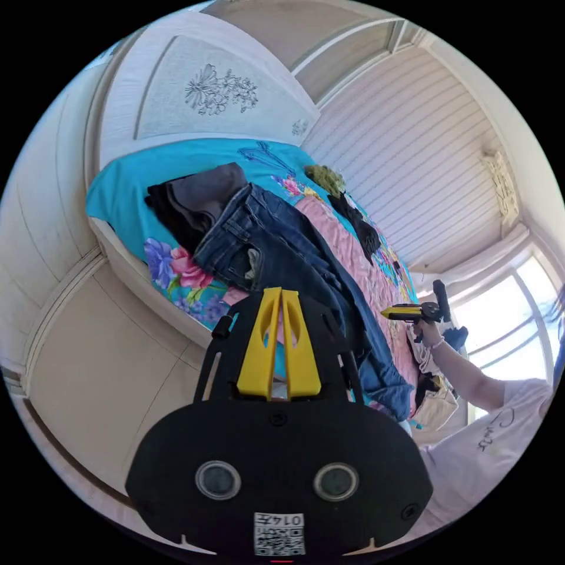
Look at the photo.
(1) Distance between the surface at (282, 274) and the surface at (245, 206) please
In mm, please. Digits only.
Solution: 225
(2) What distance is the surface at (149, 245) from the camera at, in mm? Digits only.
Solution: 294
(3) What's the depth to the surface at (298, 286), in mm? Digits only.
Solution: 414
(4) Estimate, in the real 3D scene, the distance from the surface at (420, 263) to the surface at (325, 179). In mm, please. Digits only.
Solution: 2163
